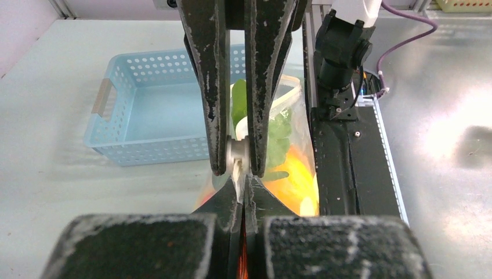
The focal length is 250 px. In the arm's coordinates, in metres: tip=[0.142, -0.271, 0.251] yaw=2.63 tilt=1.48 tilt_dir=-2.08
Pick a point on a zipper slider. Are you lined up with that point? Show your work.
Zipper slider: at (237, 154)
Where the gripper would land if lowered vertically: (245, 171)
Offset right in the image ≈ 0.001 m
Offset up in the image ≈ -0.018 m (as if seen from straight overhead; perspective puts the point's pixel above the landing spot)
Image right, in the arm's axes = (cos(yaw), sin(yaw)) = (cos(2.63), sin(2.63)) = (-0.872, 0.490)
Image up, in the arm's axes = (-sin(yaw), cos(yaw)) = (-0.490, -0.872)
Move = offset right × image right + offset up × image up = 0.001 × (-0.872, 0.490) + (-0.018) × (-0.490, -0.872) = (0.008, 0.016) m
Goal = tip + move = (0.142, -0.271) + (0.008, 0.016) = (0.150, -0.255) m
Length of the move = √(0.008² + 0.016²) = 0.018 m
Lined up (within 0.02 m)? 0.018 < 0.02, so yes
